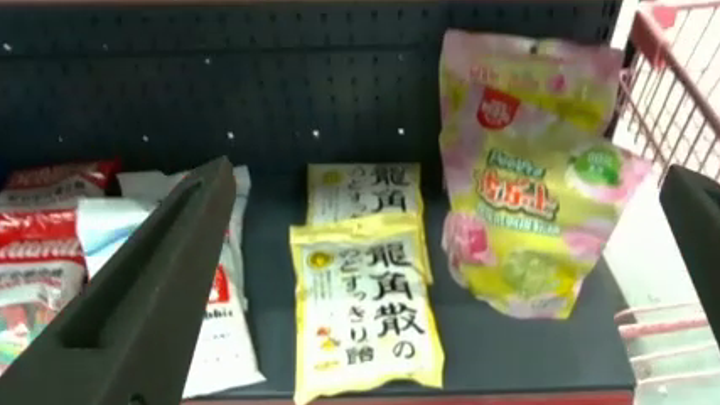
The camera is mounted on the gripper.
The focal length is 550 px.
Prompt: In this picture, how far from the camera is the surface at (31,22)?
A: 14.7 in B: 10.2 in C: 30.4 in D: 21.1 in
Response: D: 21.1 in

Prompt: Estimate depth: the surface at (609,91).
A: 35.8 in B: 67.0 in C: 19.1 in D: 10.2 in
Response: C: 19.1 in

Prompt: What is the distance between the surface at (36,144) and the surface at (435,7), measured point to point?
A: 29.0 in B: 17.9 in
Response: B: 17.9 in

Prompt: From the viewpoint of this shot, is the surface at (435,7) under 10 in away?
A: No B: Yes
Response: A: No

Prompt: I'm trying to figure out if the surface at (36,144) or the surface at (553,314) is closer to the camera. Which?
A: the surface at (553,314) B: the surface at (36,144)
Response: A: the surface at (553,314)

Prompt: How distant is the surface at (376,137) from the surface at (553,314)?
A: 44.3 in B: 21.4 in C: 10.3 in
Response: C: 10.3 in

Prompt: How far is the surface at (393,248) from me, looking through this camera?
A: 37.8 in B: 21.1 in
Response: B: 21.1 in

